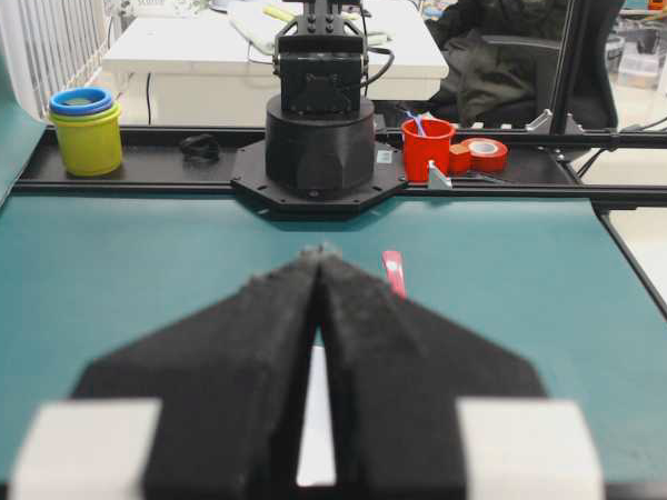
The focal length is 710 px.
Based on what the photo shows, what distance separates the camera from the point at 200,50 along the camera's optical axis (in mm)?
1316

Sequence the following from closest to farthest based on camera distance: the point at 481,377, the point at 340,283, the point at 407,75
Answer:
the point at 481,377
the point at 340,283
the point at 407,75

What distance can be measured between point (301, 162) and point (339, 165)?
1.53 inches

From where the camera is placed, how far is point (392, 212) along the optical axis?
0.743 m

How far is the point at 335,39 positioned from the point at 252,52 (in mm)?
651

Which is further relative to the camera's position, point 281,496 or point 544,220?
point 544,220

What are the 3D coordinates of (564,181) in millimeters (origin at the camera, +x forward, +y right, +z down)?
(837, 270, -80)

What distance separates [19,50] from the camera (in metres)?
0.837

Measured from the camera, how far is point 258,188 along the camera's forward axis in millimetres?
729

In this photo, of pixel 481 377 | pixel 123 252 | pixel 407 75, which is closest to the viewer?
pixel 481 377

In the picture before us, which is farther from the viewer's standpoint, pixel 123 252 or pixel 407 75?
pixel 407 75

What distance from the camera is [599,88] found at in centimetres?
158.7

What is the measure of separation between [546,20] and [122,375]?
1.779 metres

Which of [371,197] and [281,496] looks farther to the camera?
[371,197]

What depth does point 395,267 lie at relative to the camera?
63.9 cm

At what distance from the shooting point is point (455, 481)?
5.4 cm

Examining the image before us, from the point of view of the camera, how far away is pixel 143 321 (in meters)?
0.562

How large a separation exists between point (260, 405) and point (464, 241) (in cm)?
65.8

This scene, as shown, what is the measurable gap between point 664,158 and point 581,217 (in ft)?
1.269

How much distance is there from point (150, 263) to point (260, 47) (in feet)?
2.571

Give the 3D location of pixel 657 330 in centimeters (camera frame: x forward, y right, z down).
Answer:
(61.6, 27.9, 6.9)

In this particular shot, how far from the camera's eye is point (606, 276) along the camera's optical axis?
67.5 centimetres

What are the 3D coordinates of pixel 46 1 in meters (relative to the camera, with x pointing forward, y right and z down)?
(0.909, -0.376, -0.325)
